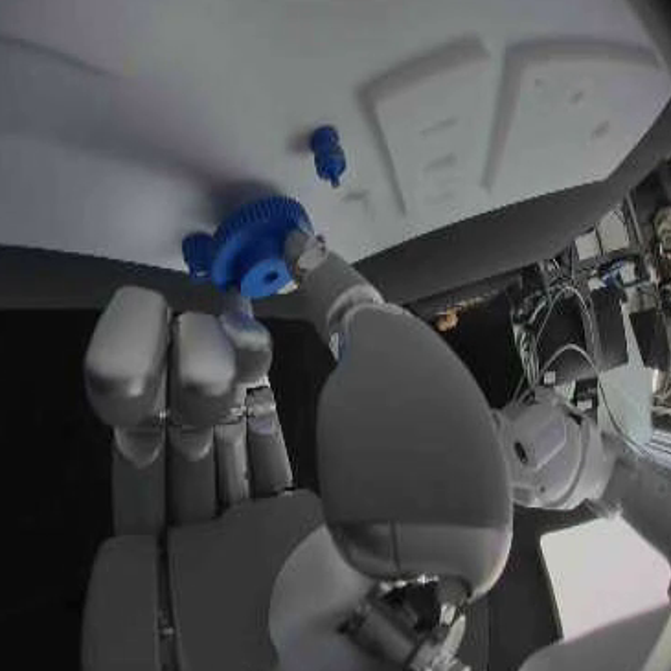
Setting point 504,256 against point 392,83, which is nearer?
point 392,83

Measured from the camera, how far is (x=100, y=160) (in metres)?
0.06

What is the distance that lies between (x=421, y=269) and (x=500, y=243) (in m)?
0.13

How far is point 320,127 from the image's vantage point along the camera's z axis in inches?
3.70

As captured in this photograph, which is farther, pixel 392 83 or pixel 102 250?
pixel 102 250

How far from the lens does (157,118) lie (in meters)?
0.06

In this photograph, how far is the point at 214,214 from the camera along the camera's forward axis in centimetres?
12.5

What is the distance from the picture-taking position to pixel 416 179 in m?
0.14

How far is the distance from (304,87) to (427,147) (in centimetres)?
6.8

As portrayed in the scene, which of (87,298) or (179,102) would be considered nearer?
(179,102)

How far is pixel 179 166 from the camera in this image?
0.08 meters

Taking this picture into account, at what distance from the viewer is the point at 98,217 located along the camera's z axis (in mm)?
83

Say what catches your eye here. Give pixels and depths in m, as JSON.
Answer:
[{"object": "blue gear", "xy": [256, 241], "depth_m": 0.117}]

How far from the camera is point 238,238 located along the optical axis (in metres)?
0.11

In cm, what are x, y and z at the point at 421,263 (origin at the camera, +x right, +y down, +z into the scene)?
(12.7, -8.3, 34.9)

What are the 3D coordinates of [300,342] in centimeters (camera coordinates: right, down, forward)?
(-14.7, 2.5, 104.3)

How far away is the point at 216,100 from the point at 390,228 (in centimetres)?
16.5

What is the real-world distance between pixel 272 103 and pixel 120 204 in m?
0.08
